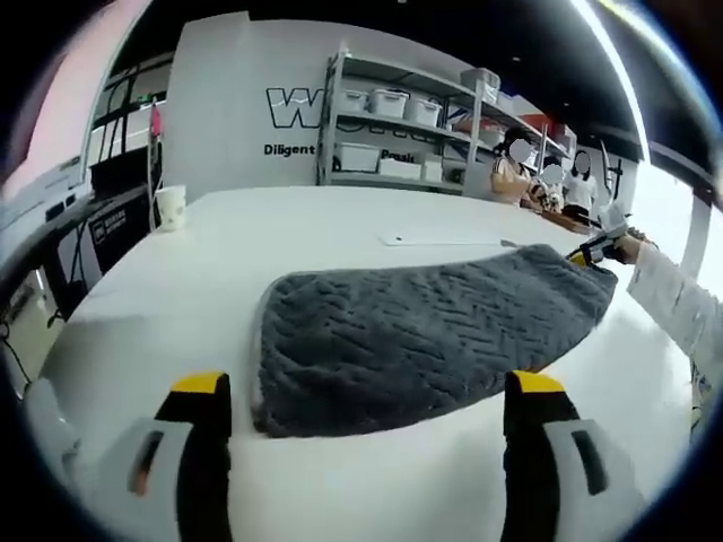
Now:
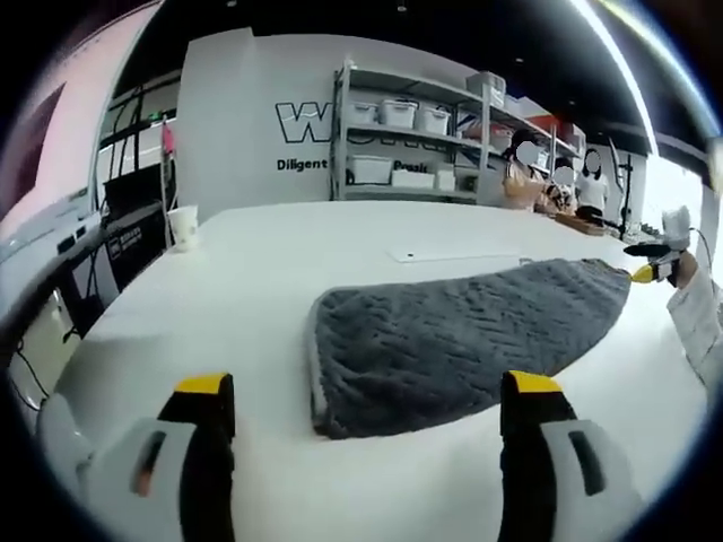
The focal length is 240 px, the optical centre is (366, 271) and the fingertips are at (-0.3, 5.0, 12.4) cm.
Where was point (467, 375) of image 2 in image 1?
[427, 374]
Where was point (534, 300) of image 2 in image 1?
[513, 294]
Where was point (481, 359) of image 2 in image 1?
[446, 356]
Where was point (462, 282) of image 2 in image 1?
[432, 271]
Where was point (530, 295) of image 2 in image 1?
[507, 288]
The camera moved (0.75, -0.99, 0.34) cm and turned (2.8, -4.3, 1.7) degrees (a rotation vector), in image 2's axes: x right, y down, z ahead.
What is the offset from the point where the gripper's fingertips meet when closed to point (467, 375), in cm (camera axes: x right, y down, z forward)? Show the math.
Same point in image 1: (427, 374)
Lens distortion: too large to triangulate
Depth by eye ≈ 14.8 cm
Right of the camera ≈ 7.2 cm
Down from the camera ≈ 7.4 cm
From the fingertips = (right, down, depth) − fingertips = (7.2, 7.4, 14.8) − (-0.3, 5.0, 12.4) = (7.5, 2.4, 2.4) cm
Would closing now pinch that exact spot? no
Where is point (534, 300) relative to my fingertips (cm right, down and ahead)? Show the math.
Same point in image 1: (513, 294)
Lens distortion: too large to triangulate
Depth by eye ≈ 23.7 cm
Right of the camera ≈ 20.6 cm
Down from the camera ≈ 3.6 cm
From the fingertips = (right, down, depth) − fingertips = (20.6, 3.6, 23.7) − (-0.3, 5.0, 12.4) = (20.9, -1.4, 11.3) cm
Would closing now pinch that exact spot? no
